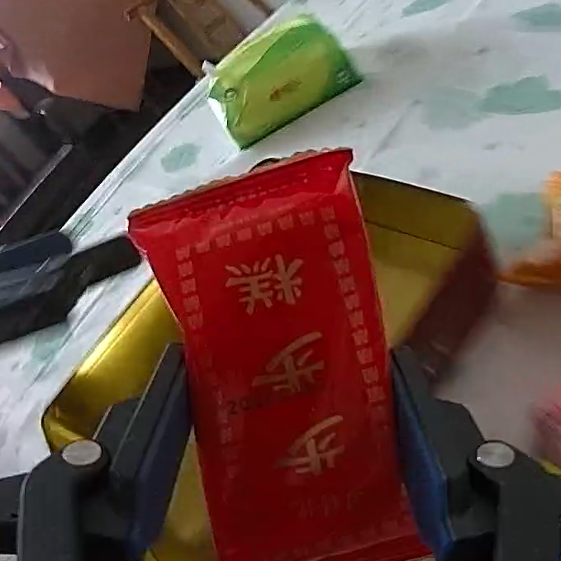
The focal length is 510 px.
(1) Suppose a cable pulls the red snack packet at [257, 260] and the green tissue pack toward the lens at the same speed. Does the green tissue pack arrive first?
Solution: No.
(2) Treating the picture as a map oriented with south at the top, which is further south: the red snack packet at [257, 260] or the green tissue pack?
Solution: The green tissue pack.
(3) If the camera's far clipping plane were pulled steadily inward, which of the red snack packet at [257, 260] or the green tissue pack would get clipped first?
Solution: The green tissue pack.
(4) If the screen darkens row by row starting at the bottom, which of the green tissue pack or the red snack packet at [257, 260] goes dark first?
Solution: The red snack packet.
